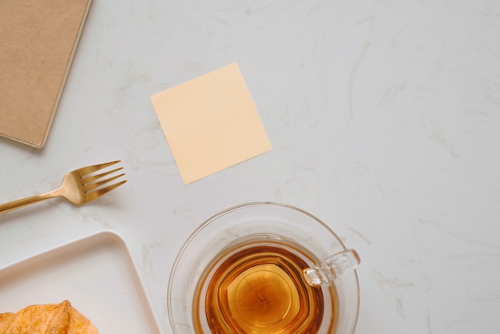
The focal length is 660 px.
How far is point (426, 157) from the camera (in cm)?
53.2
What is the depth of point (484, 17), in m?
0.54
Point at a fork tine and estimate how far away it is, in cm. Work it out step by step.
Pixel: (95, 168)
Edges: (75, 171), (121, 161)
Size in pixels = √((121 − 75)² + (171 − 161)²) = 47 px
True size ≈ 3.6 cm
Depth = focal length × true size ÷ size in pixels = 660 × 3.6 ÷ 47 = 50.6 cm
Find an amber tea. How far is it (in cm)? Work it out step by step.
Pixel: (262, 293)
Edges: (196, 290), (335, 296)
Size in pixels = √((335 − 196)² + (296 − 290)²) = 139 px
True size ≈ 10.6 cm
Depth = focal length × true size ÷ size in pixels = 660 × 10.6 ÷ 139 = 50.3 cm
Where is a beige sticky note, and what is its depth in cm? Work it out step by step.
Pixel: (210, 122)
Edges: (191, 81), (231, 165)
Size in pixels = √((231 − 191)² + (165 − 81)²) = 93 px
True size ≈ 7.5 cm
Depth = focal length × true size ÷ size in pixels = 660 × 7.5 ÷ 93 = 53.2 cm
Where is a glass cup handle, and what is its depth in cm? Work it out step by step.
Pixel: (332, 268)
Edges: (306, 280), (359, 255)
Size in pixels = √((359 − 306)² + (280 − 255)²) = 59 px
True size ≈ 4.1 cm
Depth = focal length × true size ÷ size in pixels = 660 × 4.1 ÷ 59 = 45.9 cm
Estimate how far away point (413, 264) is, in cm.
52.5
